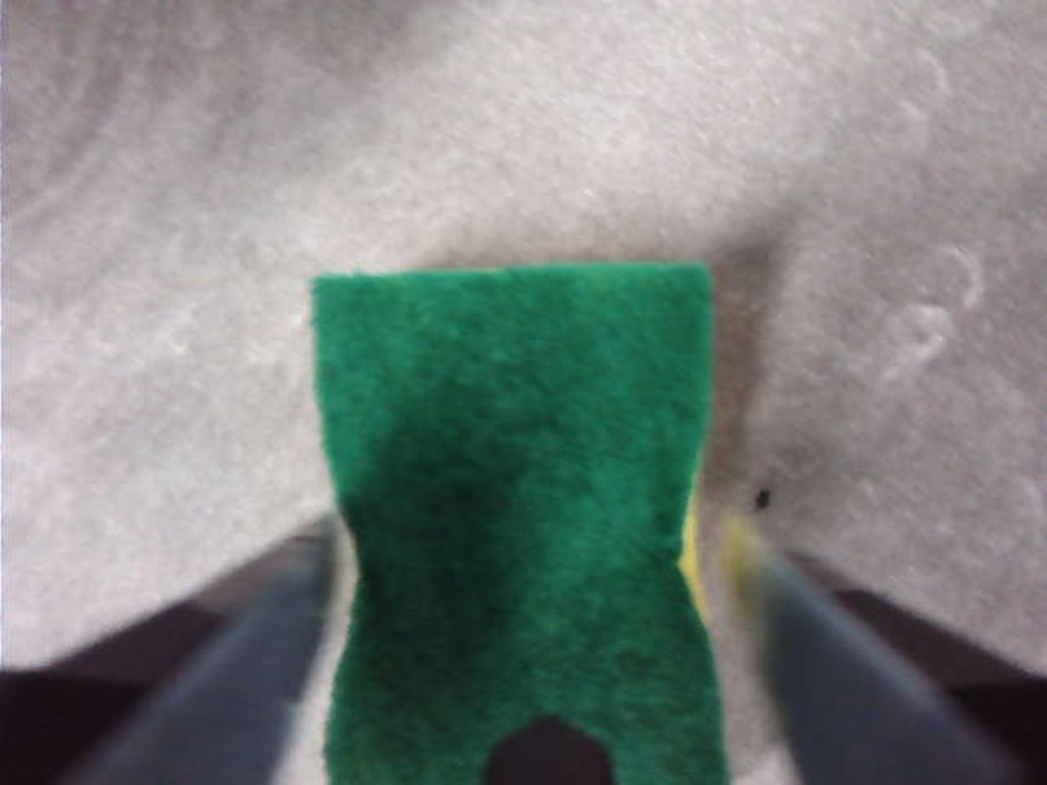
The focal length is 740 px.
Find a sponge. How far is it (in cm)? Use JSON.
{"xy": [514, 412], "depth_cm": 11.6}
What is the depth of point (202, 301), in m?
0.157
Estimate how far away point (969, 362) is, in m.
0.140
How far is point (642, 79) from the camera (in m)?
0.148
